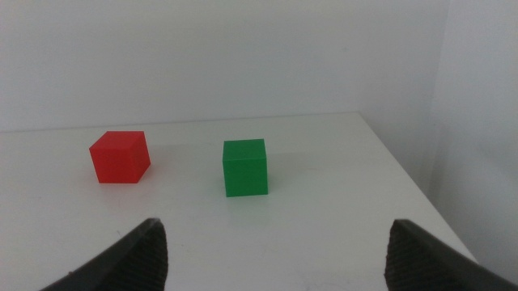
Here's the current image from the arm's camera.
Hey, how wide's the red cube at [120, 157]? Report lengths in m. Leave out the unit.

0.073

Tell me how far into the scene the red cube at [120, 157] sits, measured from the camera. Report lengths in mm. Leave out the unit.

463

